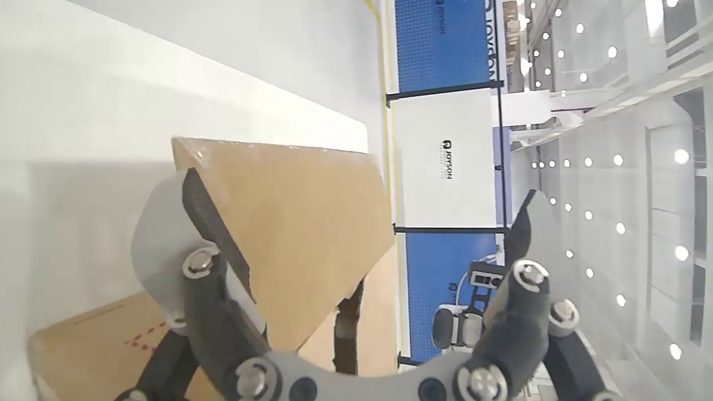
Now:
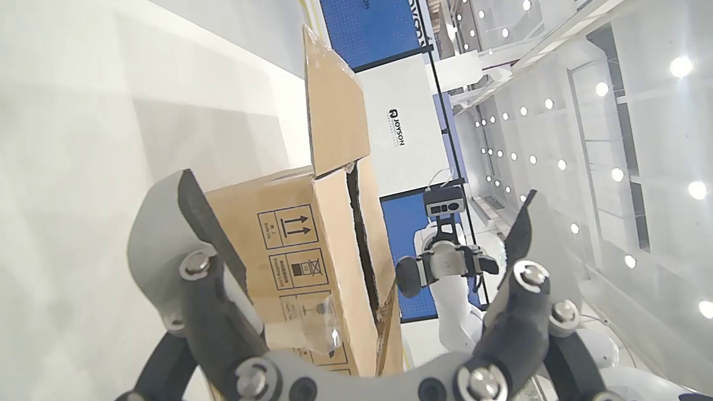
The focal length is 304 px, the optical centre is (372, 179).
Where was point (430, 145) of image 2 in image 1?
[480, 184]
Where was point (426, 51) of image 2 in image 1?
[495, 86]
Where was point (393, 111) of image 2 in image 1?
[447, 142]
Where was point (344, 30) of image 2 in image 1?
[413, 50]
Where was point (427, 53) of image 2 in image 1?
[496, 88]
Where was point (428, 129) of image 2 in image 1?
[481, 168]
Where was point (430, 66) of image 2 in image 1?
[496, 99]
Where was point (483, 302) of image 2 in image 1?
hidden
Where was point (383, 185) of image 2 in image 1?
[420, 216]
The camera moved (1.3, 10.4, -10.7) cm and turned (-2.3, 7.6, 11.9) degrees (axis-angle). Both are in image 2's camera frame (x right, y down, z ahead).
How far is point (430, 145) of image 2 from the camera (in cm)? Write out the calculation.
In image 1: (480, 184)
Lens distortion: small
With the camera's turn undone = (480, 184) rotated by (2.3, -7.6, -11.9) degrees = (434, 154)
Disparity in y = 154 - 145 = 9 px, too small to triangulate
Depth by eye: about 302.7 cm
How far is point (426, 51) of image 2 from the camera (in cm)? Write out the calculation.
In image 1: (495, 86)
Lens distortion: small
With the camera's turn undone = (495, 86) rotated by (2.3, -7.6, -11.9) degrees = (430, 58)
Disparity in y = 58 - 51 = 7 px, too small to triangulate
Depth by eye: about 288.0 cm
